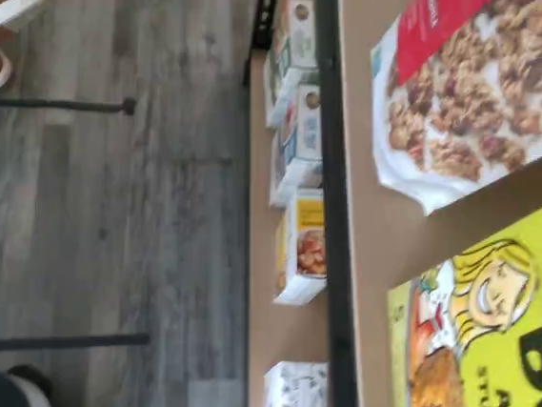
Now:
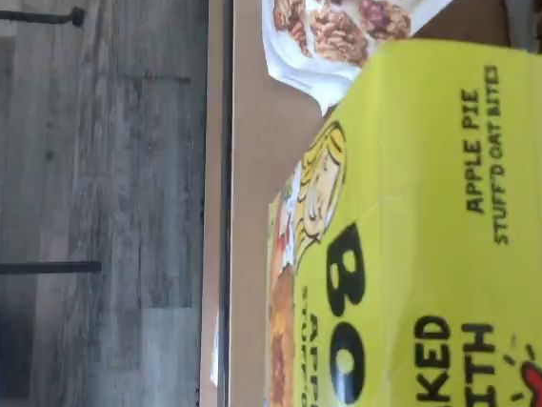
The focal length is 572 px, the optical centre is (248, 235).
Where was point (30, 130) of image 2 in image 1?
[84, 210]
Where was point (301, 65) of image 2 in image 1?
[413, 177]
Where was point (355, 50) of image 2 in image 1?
[469, 168]
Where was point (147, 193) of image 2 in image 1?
[193, 267]
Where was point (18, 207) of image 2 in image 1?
[72, 282]
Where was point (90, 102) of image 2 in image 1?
[140, 183]
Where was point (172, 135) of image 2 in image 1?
[216, 213]
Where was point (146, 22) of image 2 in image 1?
[191, 110]
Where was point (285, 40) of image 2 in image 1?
[400, 157]
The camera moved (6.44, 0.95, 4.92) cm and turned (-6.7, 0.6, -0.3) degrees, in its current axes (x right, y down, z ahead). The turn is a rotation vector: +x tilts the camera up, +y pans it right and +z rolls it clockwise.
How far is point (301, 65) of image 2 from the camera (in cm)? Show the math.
Same point in image 1: (413, 177)
Lens distortion: small
Without the rotation = (413, 177) rotated by (6.7, -0.6, 0.3) degrees = (410, 109)
Disparity in x = 410 − 301 = 109 px
Pixels from centre = 410 − 248 = 162 px
Depth = (focal length × move right − pixels from centre × move ahead) ÷ disparity = (572 × 6.44 − 162 × 4.92) ÷ 109 = (3683.68 − 797.04) ÷ 109 = 2886.64 ÷ 109 = 26.5 cm
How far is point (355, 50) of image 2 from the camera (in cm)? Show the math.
Same point in image 1: (469, 168)
Lens distortion: small
Without the rotation = (469, 168) rotated by (6.7, -0.6, 0.3) degrees = (467, 101)
Disparity in x = 467 − 355 = 112 px
Pixels from centre = 467 − 248 = 219 px
Depth = (focal length × move right − pixels from centre × move ahead) ÷ disparity = (572 × 6.44 − 219 × 4.92) ÷ 112 = (3683.68 − 1077.48) ÷ 112 = 2606.2 ÷ 112 = 23.3 cm
